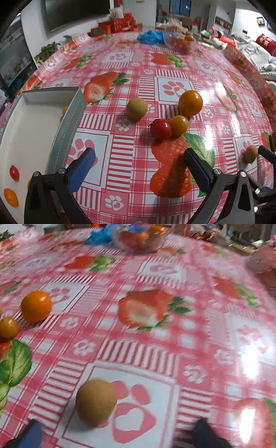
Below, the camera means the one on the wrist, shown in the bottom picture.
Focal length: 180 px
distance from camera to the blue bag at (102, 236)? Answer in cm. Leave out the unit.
39.5
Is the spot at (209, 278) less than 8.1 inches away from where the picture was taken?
no
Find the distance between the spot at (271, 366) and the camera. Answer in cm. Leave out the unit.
15.9
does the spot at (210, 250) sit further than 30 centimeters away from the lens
yes
